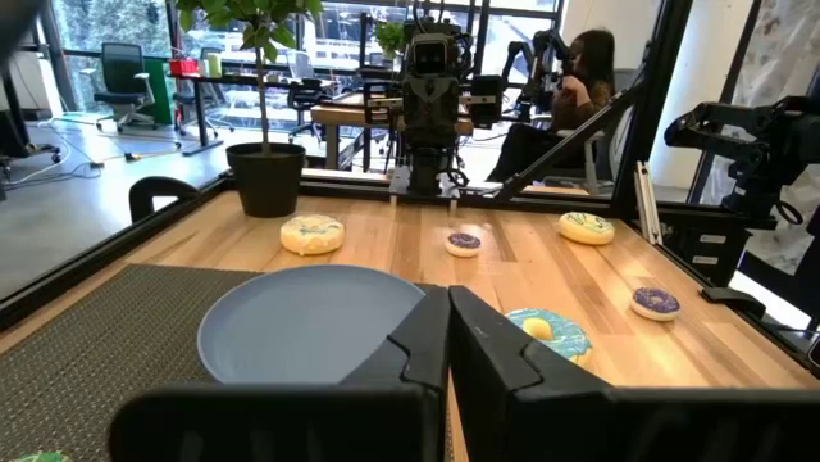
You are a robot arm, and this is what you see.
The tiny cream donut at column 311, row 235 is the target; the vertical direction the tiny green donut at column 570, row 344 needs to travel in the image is up.
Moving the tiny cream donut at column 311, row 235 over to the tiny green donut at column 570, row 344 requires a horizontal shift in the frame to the right.
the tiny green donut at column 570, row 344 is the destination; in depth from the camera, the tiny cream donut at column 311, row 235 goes closer
